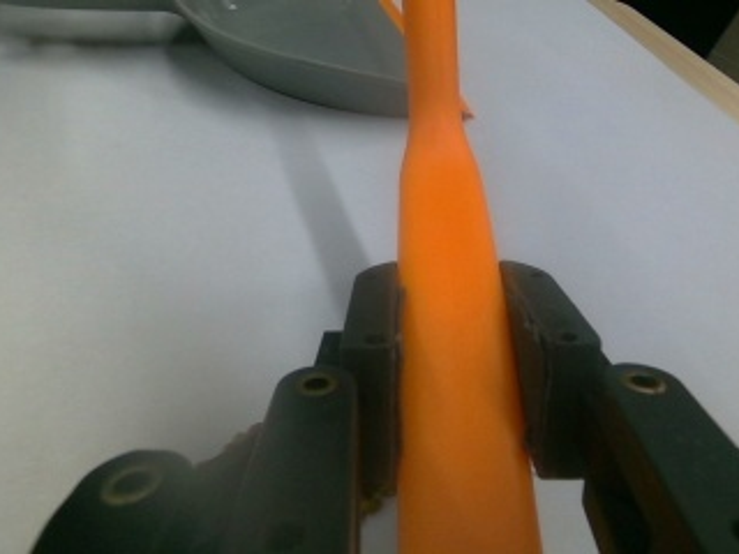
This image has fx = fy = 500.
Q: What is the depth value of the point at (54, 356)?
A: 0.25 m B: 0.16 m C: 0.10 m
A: B
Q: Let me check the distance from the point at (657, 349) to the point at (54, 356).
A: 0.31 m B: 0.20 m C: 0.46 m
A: B
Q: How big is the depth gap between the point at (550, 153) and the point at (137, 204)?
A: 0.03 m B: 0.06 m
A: B
